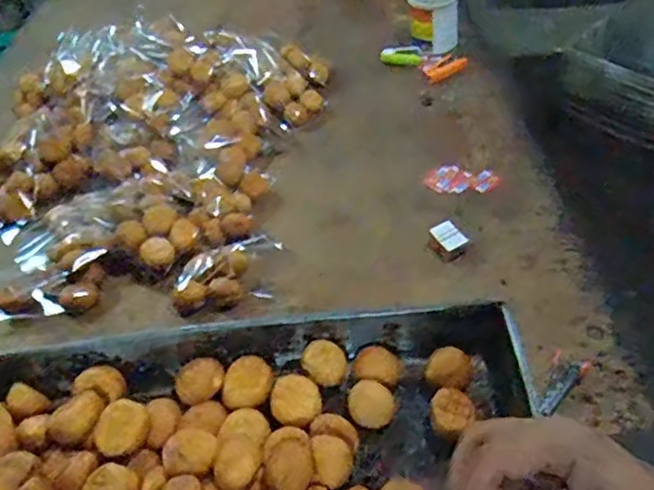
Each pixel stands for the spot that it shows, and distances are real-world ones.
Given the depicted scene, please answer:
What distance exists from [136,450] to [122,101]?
77.5cm

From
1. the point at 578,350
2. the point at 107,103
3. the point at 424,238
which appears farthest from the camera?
the point at 107,103

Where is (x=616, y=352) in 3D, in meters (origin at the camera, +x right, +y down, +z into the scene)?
(0.382, 0.142, 0.789)

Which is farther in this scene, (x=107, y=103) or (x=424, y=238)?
(x=107, y=103)

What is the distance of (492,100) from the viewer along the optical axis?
1239 millimetres

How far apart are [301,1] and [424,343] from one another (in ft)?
4.017

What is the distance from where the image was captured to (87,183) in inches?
46.25

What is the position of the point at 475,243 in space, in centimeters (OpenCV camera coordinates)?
(22.9, -0.3, 93.8)

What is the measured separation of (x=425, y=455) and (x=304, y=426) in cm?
12.8

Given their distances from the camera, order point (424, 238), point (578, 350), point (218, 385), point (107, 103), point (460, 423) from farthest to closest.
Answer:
point (107, 103) → point (424, 238) → point (578, 350) → point (218, 385) → point (460, 423)

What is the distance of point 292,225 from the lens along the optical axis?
1.027 meters

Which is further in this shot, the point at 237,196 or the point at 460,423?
the point at 237,196

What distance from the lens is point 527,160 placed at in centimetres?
108.8

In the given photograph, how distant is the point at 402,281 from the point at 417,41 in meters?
0.658

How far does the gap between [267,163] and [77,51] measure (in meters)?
0.564

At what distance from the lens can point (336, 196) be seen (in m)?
1.057

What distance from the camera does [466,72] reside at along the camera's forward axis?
124.8 cm

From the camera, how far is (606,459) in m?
0.312

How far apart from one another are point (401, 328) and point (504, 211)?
440 millimetres

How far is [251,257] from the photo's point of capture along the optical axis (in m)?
0.965

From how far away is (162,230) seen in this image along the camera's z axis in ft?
3.258

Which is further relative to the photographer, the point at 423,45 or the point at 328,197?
the point at 423,45

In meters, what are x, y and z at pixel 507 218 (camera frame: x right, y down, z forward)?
(0.298, -0.044, 1.000)
